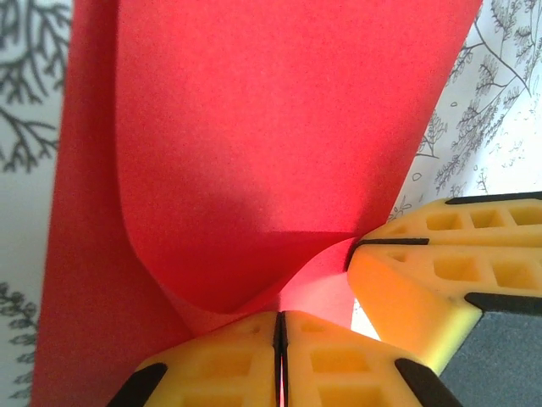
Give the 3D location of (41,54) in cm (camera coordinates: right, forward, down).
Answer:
(-2.7, 3.8, -1.7)

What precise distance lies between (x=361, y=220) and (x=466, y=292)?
0.116ft

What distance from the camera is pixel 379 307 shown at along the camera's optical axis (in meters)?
0.095

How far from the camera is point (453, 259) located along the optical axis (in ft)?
0.290

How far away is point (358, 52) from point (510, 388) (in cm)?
8.6

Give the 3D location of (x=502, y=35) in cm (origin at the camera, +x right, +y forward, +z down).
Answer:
(8.1, 11.5, -6.0)

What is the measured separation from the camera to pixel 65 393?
5.8 centimetres

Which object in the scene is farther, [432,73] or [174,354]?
[432,73]

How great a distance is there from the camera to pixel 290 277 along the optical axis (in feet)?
0.294

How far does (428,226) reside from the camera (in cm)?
10.8

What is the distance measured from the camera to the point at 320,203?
8.6 cm

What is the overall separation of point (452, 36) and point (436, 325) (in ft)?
0.261

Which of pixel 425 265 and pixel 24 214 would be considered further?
pixel 425 265

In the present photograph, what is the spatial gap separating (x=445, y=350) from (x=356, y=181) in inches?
1.86

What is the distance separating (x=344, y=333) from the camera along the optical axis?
74 millimetres

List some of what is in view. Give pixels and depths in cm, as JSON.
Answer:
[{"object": "paper", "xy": [271, 136], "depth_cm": 6.6}]

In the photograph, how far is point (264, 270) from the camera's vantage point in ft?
0.268

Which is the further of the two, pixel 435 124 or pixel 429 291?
pixel 435 124
